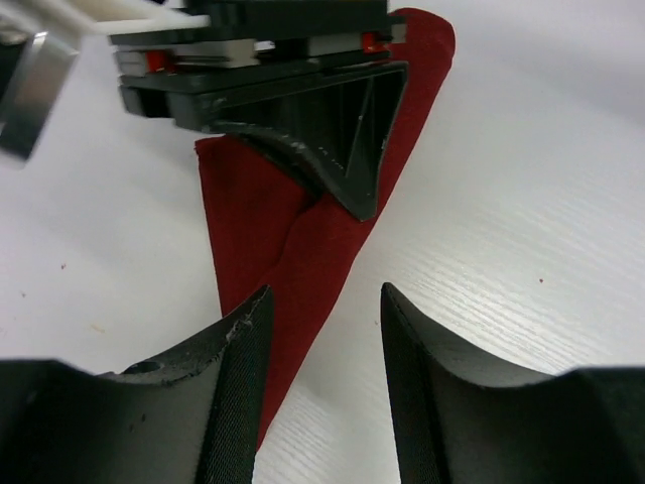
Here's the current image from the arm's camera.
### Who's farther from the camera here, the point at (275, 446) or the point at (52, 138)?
The point at (52, 138).

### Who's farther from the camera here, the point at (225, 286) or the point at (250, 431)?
The point at (225, 286).

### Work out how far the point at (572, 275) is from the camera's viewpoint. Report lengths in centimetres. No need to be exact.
The point at (572, 275) sits about 22 cm away.

